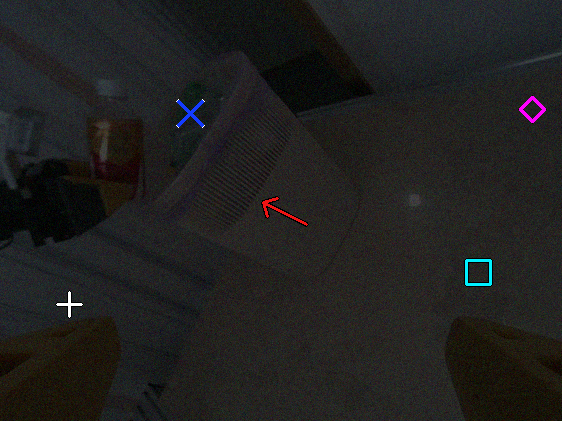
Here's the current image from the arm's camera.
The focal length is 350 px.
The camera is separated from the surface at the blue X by 55.6 centimetres.
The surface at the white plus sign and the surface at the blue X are 44.4 centimetres apart.
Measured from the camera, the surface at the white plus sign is 66.5 centimetres away.
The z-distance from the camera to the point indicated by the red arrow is 45.4 centimetres.
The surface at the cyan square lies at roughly 41.3 centimetres from the camera.
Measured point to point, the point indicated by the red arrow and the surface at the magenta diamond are 38.8 centimetres apart.
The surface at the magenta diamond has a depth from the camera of 46.9 centimetres.
